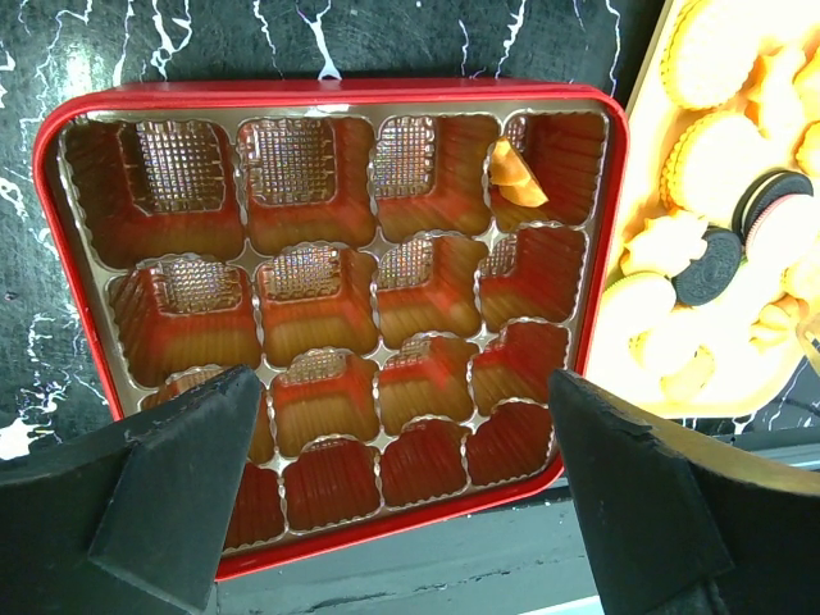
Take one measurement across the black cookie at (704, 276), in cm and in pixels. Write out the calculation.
True size ~ 4.6 cm
Endpoints: (685, 304), (734, 234)
Apparent size = sqrt((734 - 685)**2 + (304 - 234)**2) = 85 px
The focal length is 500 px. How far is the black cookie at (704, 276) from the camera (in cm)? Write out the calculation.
Depth = focal length * true size / apparent size = 500 * 4.6 / 85 = 27.1 cm
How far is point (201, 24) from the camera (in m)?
0.168
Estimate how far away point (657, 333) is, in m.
0.289
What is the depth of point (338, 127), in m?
0.188
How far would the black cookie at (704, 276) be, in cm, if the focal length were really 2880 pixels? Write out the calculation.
Depth = focal length * true size / apparent size = 2880 * 4.6 / 85 = 155.9 cm
